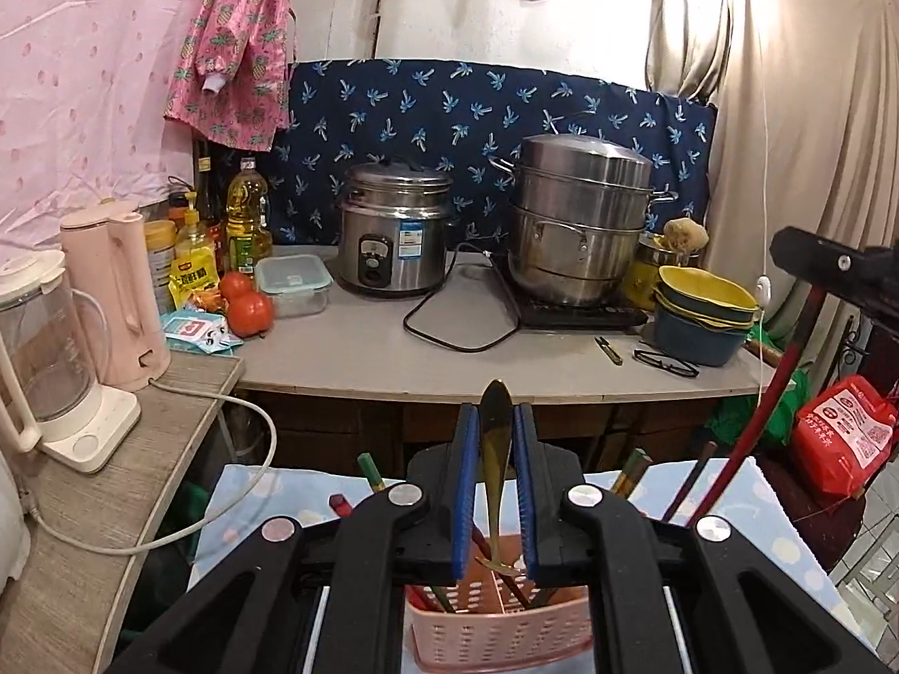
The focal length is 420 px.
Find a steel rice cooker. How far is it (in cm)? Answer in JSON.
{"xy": [394, 206], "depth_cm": 78.9}
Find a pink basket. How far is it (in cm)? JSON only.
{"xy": [492, 635], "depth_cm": 22.5}
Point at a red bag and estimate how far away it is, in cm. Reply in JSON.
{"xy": [842, 433], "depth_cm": 76.3}
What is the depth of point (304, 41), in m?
0.915
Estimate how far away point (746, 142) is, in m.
0.914
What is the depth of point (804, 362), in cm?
113.6
